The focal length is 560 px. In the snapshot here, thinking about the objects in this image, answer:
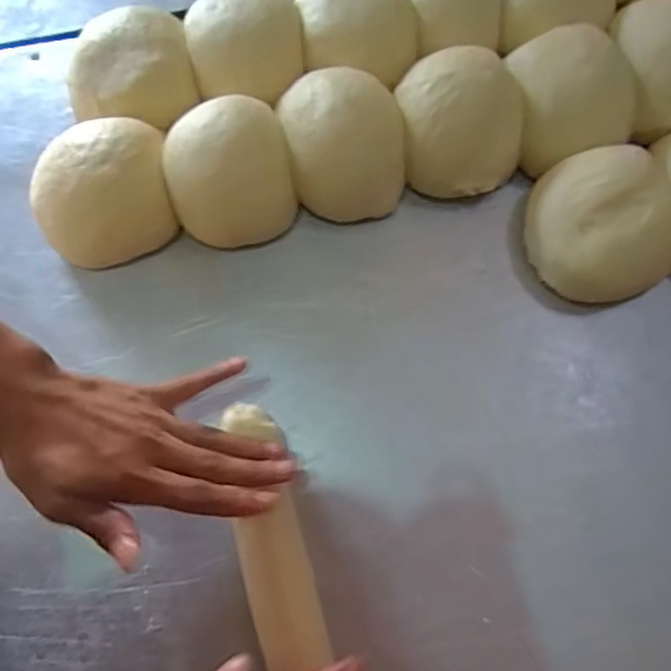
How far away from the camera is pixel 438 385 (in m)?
0.407

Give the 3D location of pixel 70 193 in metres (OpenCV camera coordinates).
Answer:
(-0.190, -0.102, 0.398)

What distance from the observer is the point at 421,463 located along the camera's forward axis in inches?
15.15

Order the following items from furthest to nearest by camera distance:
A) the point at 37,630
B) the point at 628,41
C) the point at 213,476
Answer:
1. the point at 628,41
2. the point at 37,630
3. the point at 213,476

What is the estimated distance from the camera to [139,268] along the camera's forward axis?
17.22 inches

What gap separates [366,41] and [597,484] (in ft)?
1.271

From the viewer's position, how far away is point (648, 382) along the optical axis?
1.320 ft

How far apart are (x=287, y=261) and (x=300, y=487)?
0.565ft

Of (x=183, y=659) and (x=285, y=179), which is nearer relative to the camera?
(x=183, y=659)

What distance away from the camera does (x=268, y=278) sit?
17.04 inches

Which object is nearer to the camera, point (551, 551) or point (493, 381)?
point (551, 551)

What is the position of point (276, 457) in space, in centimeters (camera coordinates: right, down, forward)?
(-3.6, 7.4, 33.8)

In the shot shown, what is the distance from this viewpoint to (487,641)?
0.346 m

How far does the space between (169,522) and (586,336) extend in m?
0.322

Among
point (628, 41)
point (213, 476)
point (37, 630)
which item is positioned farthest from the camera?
point (628, 41)

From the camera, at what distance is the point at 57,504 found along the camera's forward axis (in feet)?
0.946

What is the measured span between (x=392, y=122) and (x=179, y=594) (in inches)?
13.94

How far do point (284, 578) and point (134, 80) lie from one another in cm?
38.5

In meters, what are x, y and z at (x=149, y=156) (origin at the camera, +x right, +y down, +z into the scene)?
(-0.137, -0.131, 0.409)

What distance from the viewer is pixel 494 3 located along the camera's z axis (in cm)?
44.4

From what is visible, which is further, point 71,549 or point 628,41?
point 628,41

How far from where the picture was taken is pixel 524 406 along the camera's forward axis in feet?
1.298
